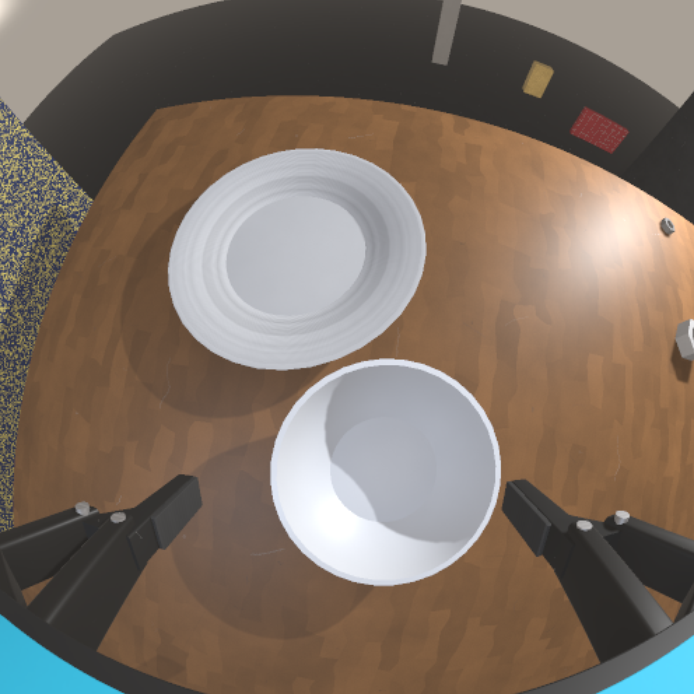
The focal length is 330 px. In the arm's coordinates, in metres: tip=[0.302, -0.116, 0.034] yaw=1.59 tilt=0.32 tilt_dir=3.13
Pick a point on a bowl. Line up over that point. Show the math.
Bowl: pixel (385, 472)
Where the gripper would land: (351, 476)
Gap right in the picture ≈ 0.018 m
Gap up in the picture ≈ 0.003 m
Picture right, in the arm's axes = (cos(yaw), sin(yaw)) = (cos(1.59), sin(1.59)) = (-0.019, 1.000)
Picture up, in the arm's axes = (-sin(yaw), cos(yaw)) = (-1.000, -0.019)
Move = gap right * picture right + gap up * picture up = 0.018 * (-0.019, 1.000) + 0.003 * (-1.000, -0.019) = (-0.003, 0.018) m
New position = tip + move = (0.302, -0.116) + (-0.003, 0.018) = (0.299, -0.098) m
Length of the move = sqrt((-0.003)^2 + 0.018^2) = 0.018 m
Lined up already (within 0.02 m)? 0.018 < 0.02, so yes
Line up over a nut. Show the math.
Nut: pixel (687, 342)
Where the gripper would land: (351, 476)
Gap right in the picture ≈ 0.289 m
Gap up in the picture ≈ 0.086 m
Picture right, in the arm's axes = (cos(yaw), sin(yaw)) = (cos(1.59), sin(1.59)) = (-0.019, 1.000)
Picture up, in the arm's axes = (-sin(yaw), cos(yaw)) = (-1.000, -0.019)
Move = gap right * picture right + gap up * picture up = 0.289 * (-0.019, 1.000) + 0.086 * (-1.000, -0.019) = (-0.091, 0.287) m
New position = tip + move = (0.302, -0.116) + (-0.091, 0.287) = (0.211, 0.171) m
Length of the move = sqrt((-0.091)^2 + 0.287^2) = 0.301 m
Lined up already (within 0.02 m)? 0.301 >= 0.02, so no
